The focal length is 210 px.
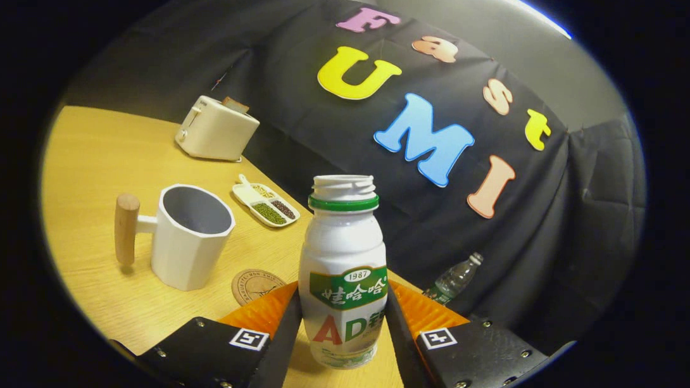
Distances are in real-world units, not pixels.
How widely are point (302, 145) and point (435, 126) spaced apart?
54.7 cm

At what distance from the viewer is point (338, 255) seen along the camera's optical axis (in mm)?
95

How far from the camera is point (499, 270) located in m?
0.66

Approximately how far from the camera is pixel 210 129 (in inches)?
16.86

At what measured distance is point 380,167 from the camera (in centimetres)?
78.0

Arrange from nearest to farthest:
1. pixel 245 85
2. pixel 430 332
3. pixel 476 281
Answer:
pixel 430 332 → pixel 476 281 → pixel 245 85

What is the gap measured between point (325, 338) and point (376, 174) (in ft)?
2.36

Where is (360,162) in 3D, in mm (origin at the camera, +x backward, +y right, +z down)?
(-789, 59, -140)

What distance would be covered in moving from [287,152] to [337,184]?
2.587 feet

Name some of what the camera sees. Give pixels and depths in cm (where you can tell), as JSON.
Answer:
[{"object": "white juice bottle", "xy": [345, 245], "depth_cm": 9.5}, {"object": "wooden table", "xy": [94, 156]}, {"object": "wooden handle", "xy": [126, 228]}, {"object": "cream toaster", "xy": [214, 128], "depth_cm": 44.1}, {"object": "round brown coaster", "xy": [256, 285], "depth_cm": 21.7}, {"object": "white faceted cup", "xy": [189, 238], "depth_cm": 12.1}]

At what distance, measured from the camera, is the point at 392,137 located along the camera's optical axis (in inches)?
30.36

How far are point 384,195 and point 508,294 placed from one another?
0.75 meters

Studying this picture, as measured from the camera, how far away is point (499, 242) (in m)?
0.70

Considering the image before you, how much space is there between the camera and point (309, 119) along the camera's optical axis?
0.81 meters

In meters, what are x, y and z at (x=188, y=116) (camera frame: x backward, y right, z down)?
(-0.392, -0.407, -0.238)

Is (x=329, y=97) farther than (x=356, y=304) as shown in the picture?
Yes

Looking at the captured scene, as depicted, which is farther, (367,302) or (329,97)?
(329,97)

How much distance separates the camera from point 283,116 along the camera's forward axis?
0.82 meters
